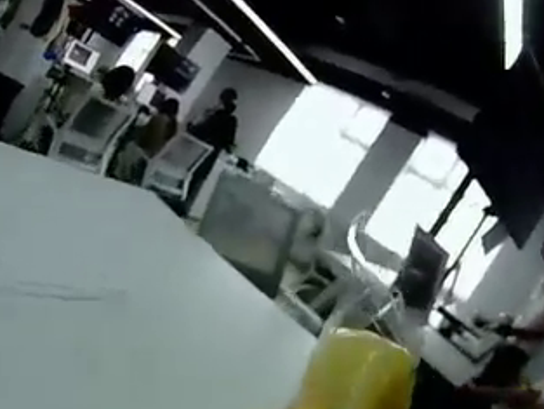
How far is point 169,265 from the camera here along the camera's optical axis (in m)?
0.728

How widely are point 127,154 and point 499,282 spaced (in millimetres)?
3886

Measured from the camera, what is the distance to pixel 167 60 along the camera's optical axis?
10.377 feet

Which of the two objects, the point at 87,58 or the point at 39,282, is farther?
the point at 87,58

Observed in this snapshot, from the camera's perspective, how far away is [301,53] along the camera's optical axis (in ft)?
14.017

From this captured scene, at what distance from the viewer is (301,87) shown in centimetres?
515.8

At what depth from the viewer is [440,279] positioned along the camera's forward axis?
0.985 metres

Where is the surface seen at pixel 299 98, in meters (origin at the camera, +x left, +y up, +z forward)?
(-0.361, 1.527, 5.151)

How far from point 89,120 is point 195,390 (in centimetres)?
221.4

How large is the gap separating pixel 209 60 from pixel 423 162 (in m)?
3.608

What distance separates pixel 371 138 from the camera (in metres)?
4.590

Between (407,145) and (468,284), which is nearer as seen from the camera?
(468,284)

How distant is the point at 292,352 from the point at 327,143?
4363mm

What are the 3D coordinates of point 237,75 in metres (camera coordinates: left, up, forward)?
(0.610, 2.050, 5.645)

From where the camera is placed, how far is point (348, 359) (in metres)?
0.111

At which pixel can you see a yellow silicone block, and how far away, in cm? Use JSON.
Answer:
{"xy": [355, 380], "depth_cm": 10.6}

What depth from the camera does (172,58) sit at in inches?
125.23

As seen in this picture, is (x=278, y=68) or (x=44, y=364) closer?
(x=44, y=364)
